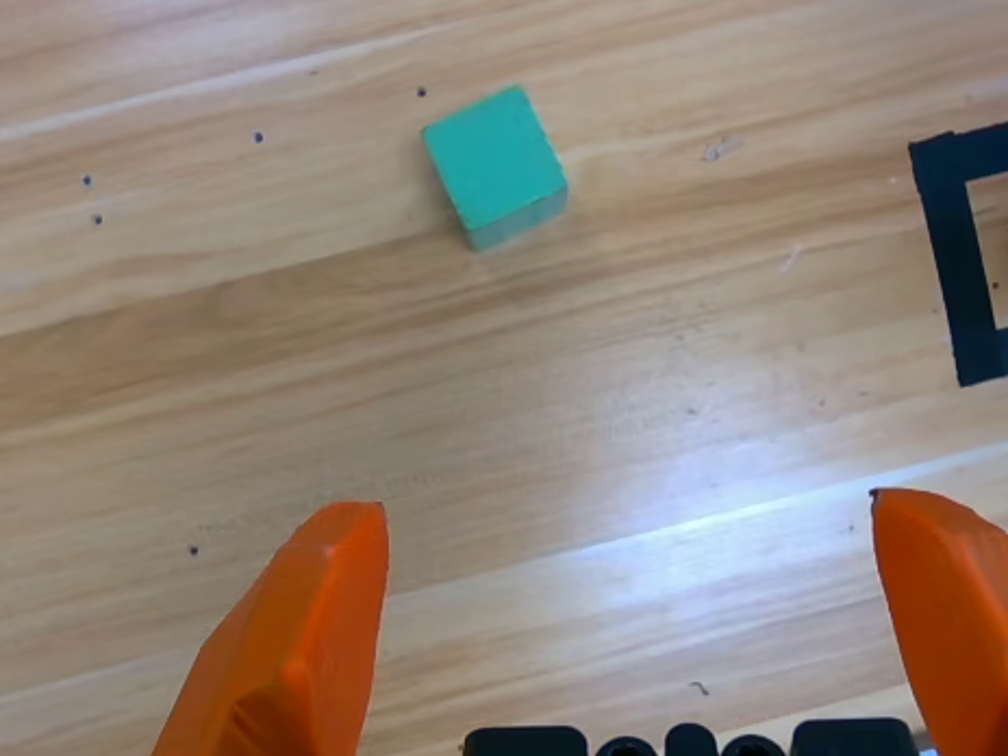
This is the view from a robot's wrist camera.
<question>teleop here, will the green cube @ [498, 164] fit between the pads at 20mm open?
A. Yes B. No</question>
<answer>B</answer>
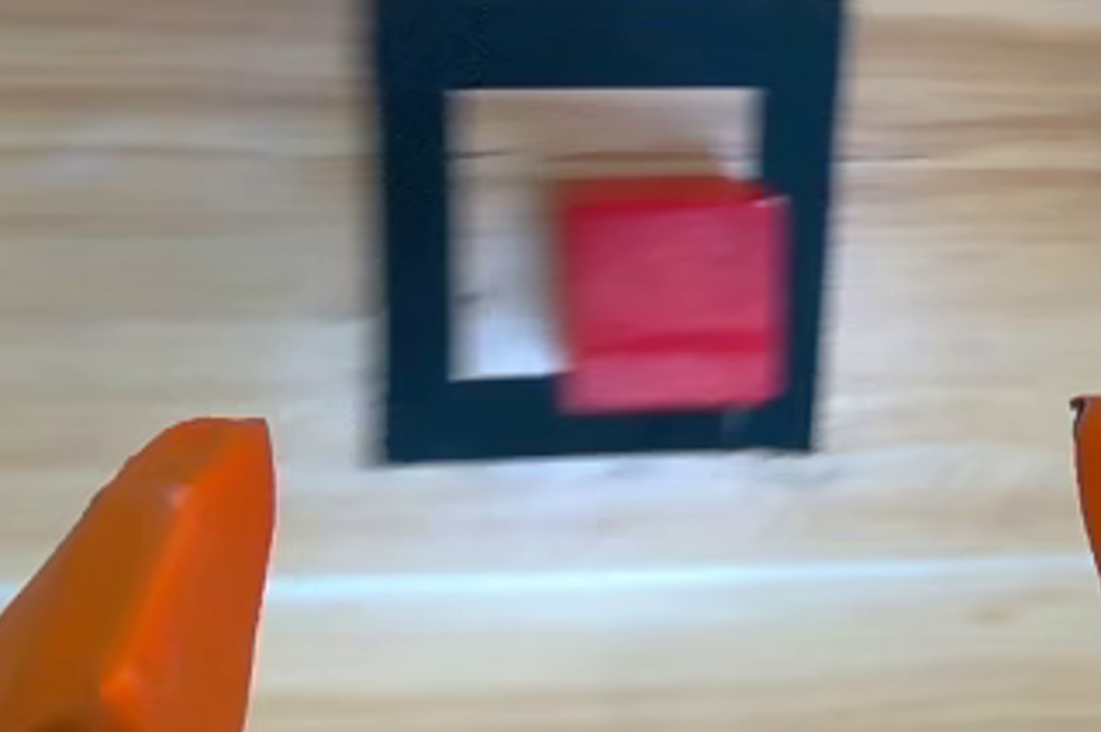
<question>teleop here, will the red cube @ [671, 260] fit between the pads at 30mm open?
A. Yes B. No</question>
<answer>B</answer>
